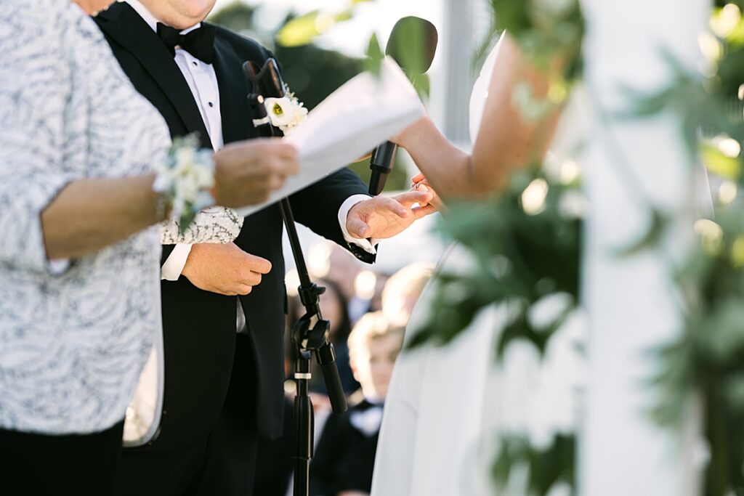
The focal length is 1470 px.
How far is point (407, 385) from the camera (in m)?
2.362
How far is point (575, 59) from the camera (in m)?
1.736
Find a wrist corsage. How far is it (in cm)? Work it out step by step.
Position in the image: (185, 181)
Edges: (180, 233), (189, 134)
Span in the image = sqrt((189 - 180)^2 + (233 - 134)^2) = 99 px
Actual span: about 13.2 cm
Depth = focal length * actual span / span in the image = 1470 * 13.2 / 99 = 196.0 cm
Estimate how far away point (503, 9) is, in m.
1.708
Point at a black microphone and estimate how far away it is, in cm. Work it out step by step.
Position in the image: (412, 68)
Edges: (373, 194), (420, 18)
Span in the image = sqrt((420 - 373)^2 + (194 - 18)^2) = 182 px
Actual span: about 23.9 cm
Depth = focal length * actual span / span in the image = 1470 * 23.9 / 182 = 193.0 cm
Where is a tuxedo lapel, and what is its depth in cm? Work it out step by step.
Position in the image: (232, 93)
Edges: (219, 35), (241, 139)
Span in the image = sqrt((241 - 219)^2 + (139 - 35)^2) = 106 px
Actual span: about 21.0 cm
Depth = focal length * actual span / span in the image = 1470 * 21.0 / 106 = 291.2 cm
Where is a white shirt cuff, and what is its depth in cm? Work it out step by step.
Position in the image: (345, 232)
Edges: (346, 198), (367, 252)
Span in the image = sqrt((367 - 346)^2 + (252 - 198)^2) = 58 px
Actual span: about 11.3 cm
Depth = focal length * actual span / span in the image = 1470 * 11.3 / 58 = 286.4 cm
